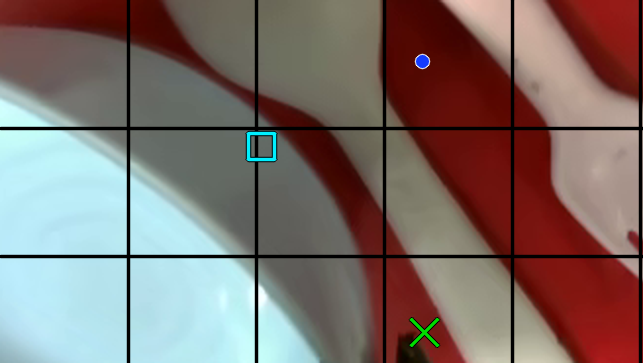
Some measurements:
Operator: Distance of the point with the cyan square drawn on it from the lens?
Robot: The point with the cyan square drawn on it has a depth from the camera of 113 millimeters.
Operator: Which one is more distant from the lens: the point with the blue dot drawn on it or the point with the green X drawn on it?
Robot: Depth comparison of the point with the blue dot drawn on it and the point with the green X drawn on it: the farther is the point with the green X drawn on it.
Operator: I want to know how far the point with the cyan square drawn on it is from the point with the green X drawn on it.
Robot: Measured point to point, the point with the cyan square drawn on it and the point with the green X drawn on it are 61 millimeters apart.
